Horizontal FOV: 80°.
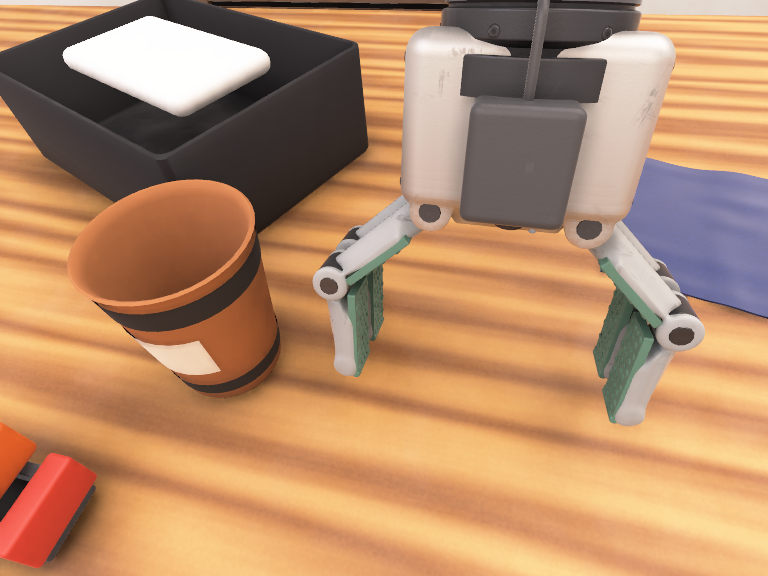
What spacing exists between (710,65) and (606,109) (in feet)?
1.506

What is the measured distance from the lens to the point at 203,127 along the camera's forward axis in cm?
44.7

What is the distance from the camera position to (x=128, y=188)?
328 mm

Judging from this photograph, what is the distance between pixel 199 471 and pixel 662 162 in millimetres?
394

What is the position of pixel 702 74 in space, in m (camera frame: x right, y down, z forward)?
(0.318, -0.213, 0.460)

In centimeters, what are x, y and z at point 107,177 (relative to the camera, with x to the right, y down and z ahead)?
(-20.6, -8.2, 34.4)

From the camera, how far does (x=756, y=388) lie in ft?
0.796

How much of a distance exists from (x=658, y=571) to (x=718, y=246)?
21.5 cm

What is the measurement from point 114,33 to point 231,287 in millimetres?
323

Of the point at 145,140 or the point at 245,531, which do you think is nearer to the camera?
the point at 245,531

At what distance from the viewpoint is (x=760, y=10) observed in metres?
2.164

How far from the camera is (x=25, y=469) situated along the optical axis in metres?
0.210

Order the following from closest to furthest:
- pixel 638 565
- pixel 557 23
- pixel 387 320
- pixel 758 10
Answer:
pixel 557 23 < pixel 638 565 < pixel 387 320 < pixel 758 10

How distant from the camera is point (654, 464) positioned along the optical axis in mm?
221

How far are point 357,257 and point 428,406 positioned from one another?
10.1 centimetres

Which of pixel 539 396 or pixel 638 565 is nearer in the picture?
pixel 638 565

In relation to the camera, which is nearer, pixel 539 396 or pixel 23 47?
pixel 539 396

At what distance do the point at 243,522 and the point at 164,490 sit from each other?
45mm

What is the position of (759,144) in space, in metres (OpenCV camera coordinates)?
(0.309, -0.118, 0.380)

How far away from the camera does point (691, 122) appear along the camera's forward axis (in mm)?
407

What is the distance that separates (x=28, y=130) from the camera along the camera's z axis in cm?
40.5

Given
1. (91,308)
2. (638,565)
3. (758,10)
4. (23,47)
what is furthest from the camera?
(758,10)

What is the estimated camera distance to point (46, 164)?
431 mm
